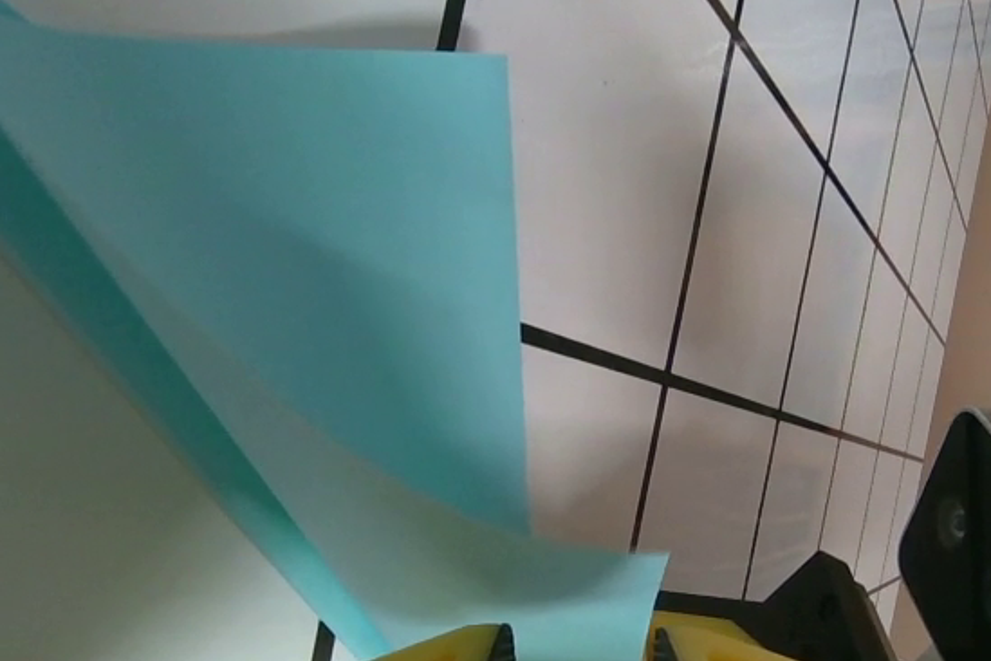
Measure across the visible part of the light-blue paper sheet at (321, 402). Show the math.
Actual size ~ 8.3 cm
Edges: (303, 595), (354, 50)
Size in the image = sqrt((354 - 303)**2 + (595 - 50)**2) = 547 px
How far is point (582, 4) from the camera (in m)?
0.144
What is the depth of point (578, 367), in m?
0.164
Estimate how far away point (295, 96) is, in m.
0.097
